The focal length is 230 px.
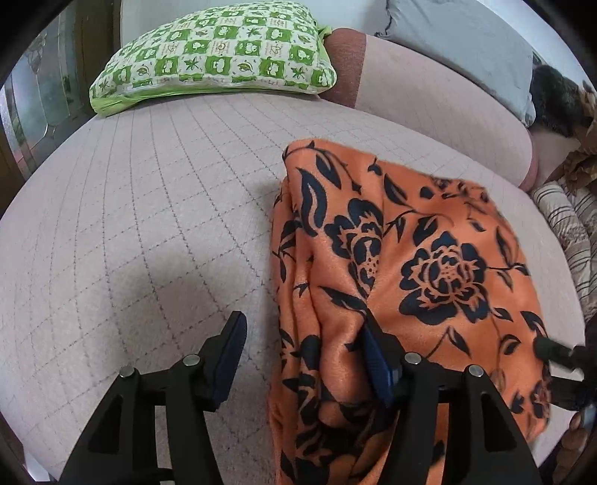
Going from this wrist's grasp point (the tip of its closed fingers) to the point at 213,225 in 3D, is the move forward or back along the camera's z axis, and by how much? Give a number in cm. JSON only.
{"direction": "forward", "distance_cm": 4.5}

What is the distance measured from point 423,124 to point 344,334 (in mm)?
582

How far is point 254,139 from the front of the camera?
0.860 ft

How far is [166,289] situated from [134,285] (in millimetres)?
28

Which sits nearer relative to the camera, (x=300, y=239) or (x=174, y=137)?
(x=300, y=239)

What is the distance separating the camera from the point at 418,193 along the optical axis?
0.170m

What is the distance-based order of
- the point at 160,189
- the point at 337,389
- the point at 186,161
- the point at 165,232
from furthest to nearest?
the point at 186,161 > the point at 160,189 > the point at 165,232 > the point at 337,389

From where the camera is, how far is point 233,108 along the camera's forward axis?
12.46 inches

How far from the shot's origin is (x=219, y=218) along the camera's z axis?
0.593 feet

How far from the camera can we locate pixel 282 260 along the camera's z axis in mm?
145

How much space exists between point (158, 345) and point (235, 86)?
1.403 feet

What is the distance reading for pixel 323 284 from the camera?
11.6cm

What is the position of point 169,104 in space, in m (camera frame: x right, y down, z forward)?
(-0.248, -0.295, 0.319)

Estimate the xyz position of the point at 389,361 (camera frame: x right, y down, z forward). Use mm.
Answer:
(34, 39, 74)

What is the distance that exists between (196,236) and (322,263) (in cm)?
10.6

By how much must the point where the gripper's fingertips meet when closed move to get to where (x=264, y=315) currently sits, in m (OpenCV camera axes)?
(-0.021, 0.003, 0.012)

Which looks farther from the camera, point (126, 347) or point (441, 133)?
point (441, 133)

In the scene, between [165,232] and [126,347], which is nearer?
[126,347]

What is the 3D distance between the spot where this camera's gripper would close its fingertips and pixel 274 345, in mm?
24

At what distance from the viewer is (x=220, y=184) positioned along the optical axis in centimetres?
20.5

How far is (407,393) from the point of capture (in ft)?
0.201

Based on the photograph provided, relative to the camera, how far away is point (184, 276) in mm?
147

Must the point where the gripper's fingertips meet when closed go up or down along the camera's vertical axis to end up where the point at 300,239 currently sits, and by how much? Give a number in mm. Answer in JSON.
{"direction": "up", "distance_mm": 45}

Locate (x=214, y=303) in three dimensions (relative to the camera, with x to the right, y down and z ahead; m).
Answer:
(-0.054, 0.030, 0.141)

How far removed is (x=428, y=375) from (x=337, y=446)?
5.7cm

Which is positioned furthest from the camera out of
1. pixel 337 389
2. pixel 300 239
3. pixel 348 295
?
pixel 300 239

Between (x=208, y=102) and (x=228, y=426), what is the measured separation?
1.514ft
